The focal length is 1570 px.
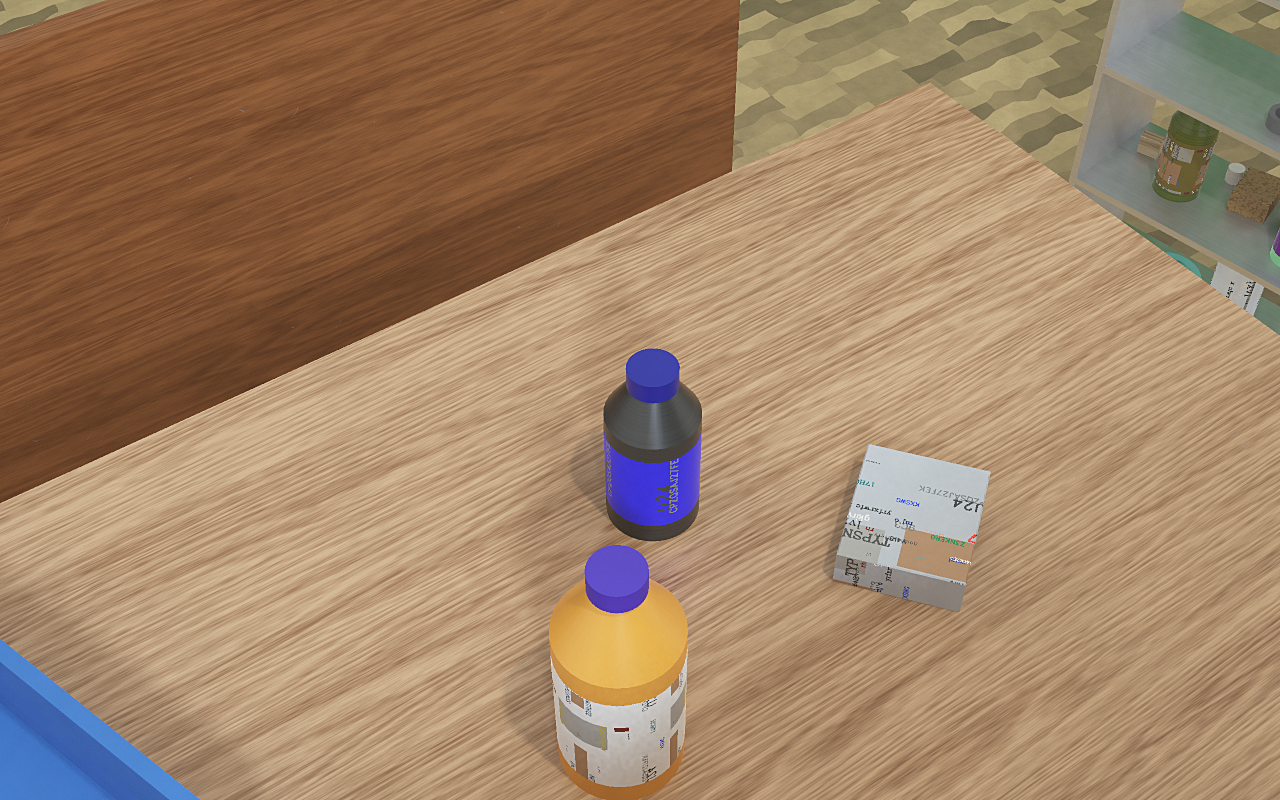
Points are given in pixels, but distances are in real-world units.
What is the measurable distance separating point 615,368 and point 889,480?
206 millimetres

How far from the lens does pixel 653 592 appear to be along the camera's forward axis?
29.60 inches

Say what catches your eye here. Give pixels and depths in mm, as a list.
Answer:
- box [912, 527]: 911 mm

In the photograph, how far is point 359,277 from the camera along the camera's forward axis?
1.387 m

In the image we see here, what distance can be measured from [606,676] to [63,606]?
0.359 m

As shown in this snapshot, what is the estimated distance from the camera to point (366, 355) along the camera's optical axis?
1047 millimetres

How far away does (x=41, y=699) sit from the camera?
787 millimetres

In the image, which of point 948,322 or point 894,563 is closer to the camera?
point 894,563

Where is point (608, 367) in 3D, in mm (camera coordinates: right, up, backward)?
(-21, 21, -1038)

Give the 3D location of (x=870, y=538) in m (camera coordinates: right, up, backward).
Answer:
(0.133, -0.080, -0.905)

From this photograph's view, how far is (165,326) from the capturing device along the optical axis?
1.294 m

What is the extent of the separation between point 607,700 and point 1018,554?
304mm

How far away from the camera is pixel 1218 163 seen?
232.6cm

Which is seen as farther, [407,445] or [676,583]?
[407,445]

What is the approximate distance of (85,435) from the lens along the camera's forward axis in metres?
1.316

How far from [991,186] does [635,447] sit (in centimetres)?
42.8

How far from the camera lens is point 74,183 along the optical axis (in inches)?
45.69

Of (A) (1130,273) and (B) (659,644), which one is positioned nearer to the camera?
(B) (659,644)
